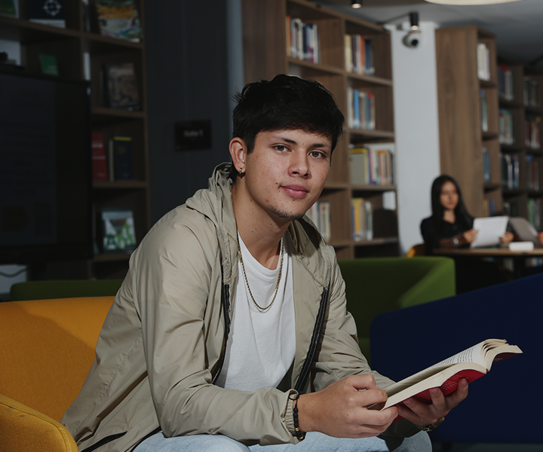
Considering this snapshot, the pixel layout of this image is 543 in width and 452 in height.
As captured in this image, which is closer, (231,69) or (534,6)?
(231,69)

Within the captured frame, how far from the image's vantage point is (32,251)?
110 inches

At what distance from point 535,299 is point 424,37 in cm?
441

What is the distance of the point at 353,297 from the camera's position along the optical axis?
9.30 ft

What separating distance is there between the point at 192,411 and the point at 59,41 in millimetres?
2990

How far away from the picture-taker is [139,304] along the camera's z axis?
116cm

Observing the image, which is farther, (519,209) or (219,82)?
(519,209)

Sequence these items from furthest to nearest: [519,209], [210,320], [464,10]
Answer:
[519,209]
[464,10]
[210,320]

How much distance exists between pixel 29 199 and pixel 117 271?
38.8 inches

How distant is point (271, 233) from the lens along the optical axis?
1329mm

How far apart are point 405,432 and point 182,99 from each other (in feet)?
8.30

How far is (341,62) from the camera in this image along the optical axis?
15.7 ft

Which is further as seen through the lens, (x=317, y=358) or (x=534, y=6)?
(x=534, y=6)

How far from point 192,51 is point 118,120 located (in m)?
0.72

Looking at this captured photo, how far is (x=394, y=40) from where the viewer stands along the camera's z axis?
5.56m

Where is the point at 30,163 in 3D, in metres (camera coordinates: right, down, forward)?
(-1.12, -0.29, 2.81)

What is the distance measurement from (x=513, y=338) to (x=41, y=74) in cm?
236

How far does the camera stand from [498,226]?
4.09m

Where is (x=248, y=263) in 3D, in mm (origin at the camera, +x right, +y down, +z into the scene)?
(-50, 81, 1312)

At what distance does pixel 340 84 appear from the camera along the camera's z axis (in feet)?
15.6

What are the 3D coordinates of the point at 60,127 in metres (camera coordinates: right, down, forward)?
(-1.03, -0.48, 2.96)

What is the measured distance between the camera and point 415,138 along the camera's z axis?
5.57 meters

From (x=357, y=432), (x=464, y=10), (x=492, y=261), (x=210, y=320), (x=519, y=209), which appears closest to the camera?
(x=357, y=432)
